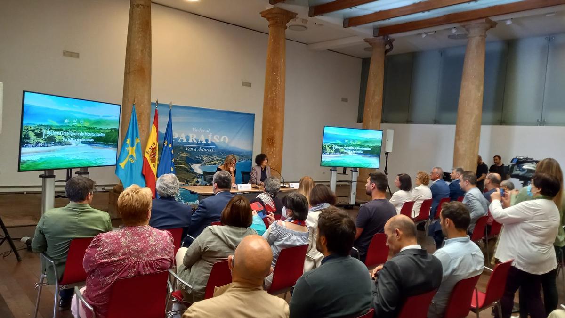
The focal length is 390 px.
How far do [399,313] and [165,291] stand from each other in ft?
4.16

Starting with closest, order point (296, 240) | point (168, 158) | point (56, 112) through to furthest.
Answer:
1. point (296, 240)
2. point (56, 112)
3. point (168, 158)

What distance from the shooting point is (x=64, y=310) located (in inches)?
126

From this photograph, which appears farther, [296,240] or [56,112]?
[56,112]

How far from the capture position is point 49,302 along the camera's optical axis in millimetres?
3344

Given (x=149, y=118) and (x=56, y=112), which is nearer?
(x=56, y=112)

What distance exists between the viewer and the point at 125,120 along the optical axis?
247 inches

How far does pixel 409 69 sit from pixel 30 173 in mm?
10444

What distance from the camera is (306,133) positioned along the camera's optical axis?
1211cm

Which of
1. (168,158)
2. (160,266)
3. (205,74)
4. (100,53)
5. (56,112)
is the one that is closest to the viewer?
(160,266)

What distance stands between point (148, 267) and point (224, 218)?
1.93 feet

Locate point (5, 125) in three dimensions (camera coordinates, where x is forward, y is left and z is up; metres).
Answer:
(7.21, 5.07, 0.62)

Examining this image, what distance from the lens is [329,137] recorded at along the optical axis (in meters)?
8.78

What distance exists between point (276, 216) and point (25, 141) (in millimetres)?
2726

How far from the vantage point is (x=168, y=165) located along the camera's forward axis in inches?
241

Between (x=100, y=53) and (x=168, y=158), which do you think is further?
(x=100, y=53)

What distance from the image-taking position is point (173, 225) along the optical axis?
3307 millimetres

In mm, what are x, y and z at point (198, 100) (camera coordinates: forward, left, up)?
(9602, 2046, 1433)

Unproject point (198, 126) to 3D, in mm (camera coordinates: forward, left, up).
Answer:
(9555, 2025, 776)

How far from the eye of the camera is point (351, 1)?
7559 millimetres

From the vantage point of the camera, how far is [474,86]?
330 inches

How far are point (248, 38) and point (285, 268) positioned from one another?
28.4ft

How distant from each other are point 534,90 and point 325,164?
563 cm
